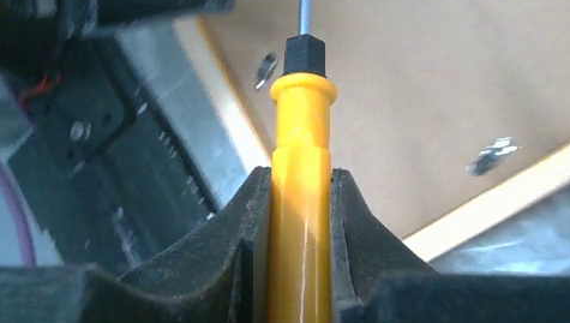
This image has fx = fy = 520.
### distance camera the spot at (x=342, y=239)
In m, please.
0.093 m

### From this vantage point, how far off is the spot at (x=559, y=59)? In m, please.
0.239 m

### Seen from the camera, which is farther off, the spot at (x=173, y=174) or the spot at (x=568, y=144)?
the spot at (x=173, y=174)

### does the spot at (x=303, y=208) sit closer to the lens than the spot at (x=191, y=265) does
no

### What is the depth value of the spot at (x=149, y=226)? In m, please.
0.355 m

